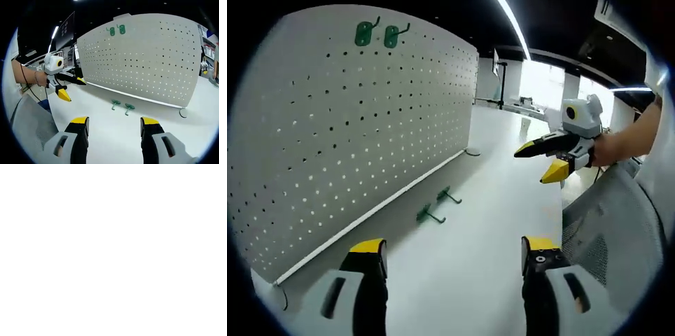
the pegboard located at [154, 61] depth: 8.9 inches
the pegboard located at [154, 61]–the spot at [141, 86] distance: 4.7 inches
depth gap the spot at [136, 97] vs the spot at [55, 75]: 5.0 inches
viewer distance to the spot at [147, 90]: 11.4 inches
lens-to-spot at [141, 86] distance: 11.8 inches
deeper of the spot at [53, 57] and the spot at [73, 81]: The spot at [73, 81]
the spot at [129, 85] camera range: 13.3 inches
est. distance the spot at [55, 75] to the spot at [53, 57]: 2.7 inches
